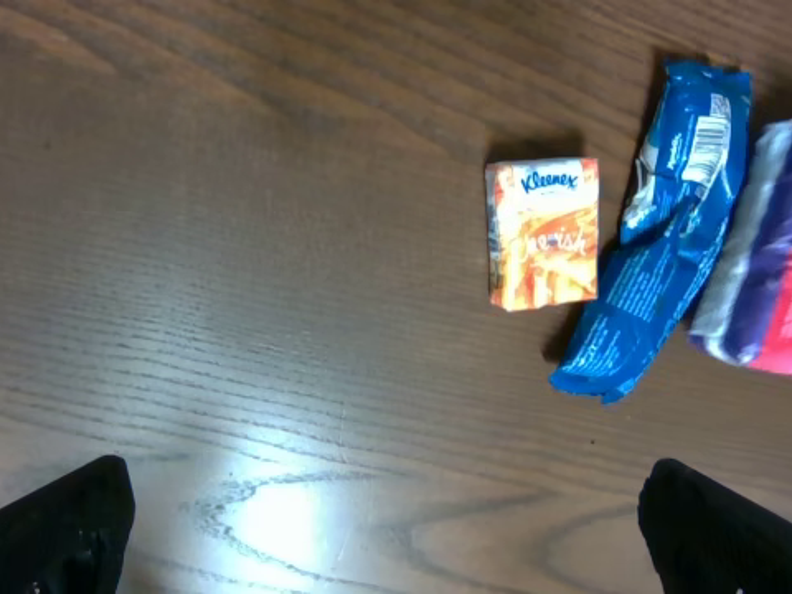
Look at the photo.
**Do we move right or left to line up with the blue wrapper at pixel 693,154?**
right

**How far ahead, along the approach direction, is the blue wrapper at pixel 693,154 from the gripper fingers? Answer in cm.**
20 centimeters

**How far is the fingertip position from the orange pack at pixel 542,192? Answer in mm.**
200 millimeters

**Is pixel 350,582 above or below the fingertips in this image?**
below

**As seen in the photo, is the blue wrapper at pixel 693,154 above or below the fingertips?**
above

